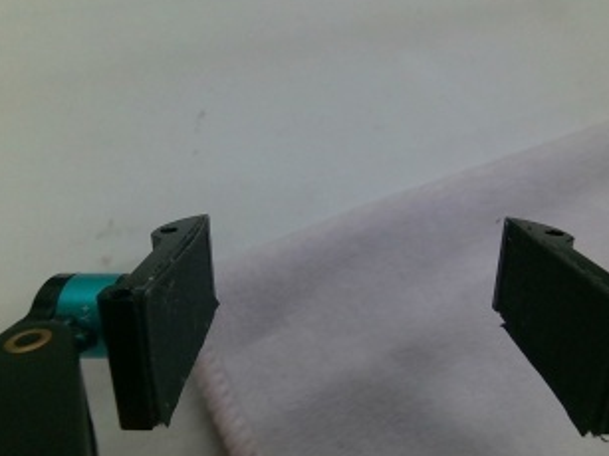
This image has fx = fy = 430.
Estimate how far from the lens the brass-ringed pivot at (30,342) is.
6.4 centimetres
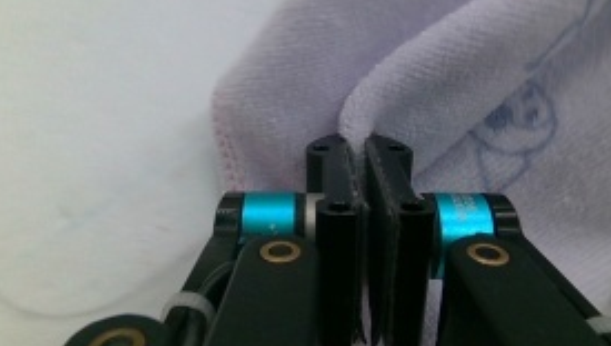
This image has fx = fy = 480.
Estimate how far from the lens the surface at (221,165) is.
11.5 centimetres
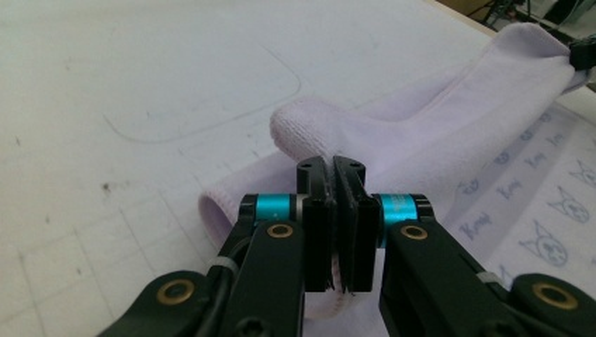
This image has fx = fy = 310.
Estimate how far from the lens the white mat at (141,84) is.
21.1 centimetres
